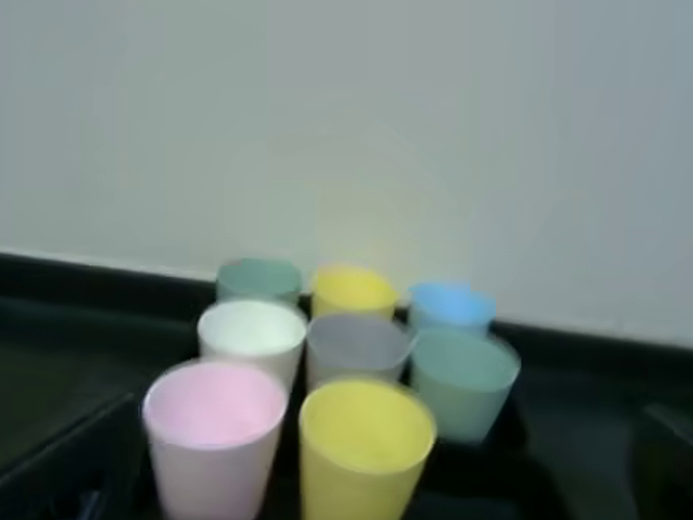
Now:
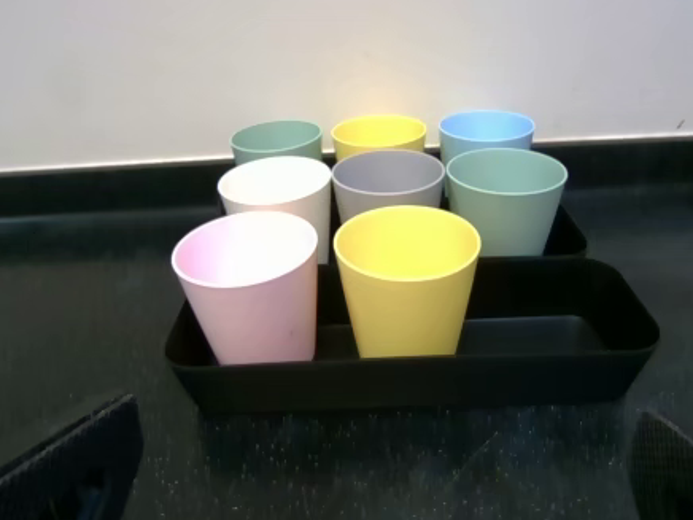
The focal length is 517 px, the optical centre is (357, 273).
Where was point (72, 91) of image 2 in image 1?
[74, 192]
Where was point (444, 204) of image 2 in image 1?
[405, 377]
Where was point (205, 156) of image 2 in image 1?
[184, 273]
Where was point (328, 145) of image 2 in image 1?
[305, 288]
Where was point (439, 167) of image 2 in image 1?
[404, 345]
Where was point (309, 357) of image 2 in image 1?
[253, 517]
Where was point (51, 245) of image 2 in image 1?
[11, 335]
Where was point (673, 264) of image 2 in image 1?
[602, 463]
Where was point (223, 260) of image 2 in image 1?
[193, 413]
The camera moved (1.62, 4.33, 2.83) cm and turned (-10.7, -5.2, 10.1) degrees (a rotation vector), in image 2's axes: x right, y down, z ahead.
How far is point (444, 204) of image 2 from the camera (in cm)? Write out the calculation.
Same point in image 1: (405, 377)
Lens distortion: small
Without the rotation = (405, 377) rotated by (10.7, 5.2, -10.1) degrees = (460, 266)
Shift in y = 266 - 204 = 62 px
Pixels from centre = 266 - 273 = -7 px
Depth = (focal length * move down - pixels from centre * move ahead) / shift = (517 * 4.33 - (-7) * 2.83) / 62 = (2238.61 - (-19.81)) / 62 = 2258.42 / 62 = 36.4 cm
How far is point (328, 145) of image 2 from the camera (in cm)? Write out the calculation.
Same point in image 1: (305, 288)
Lens distortion: small
Without the rotation = (305, 288) rotated by (10.7, 5.2, -10.1) degrees = (347, 196)
Shift in y = 196 - 145 = 51 px
Pixels from centre = 196 - 273 = -77 px
Depth = (focal length * move down - pixels from centre * move ahead) / shift = (517 * 4.33 - (-77) * 2.83) / 51 = (2238.61 - (-217.91)) / 51 = 2456.52 / 51 = 48.2 cm
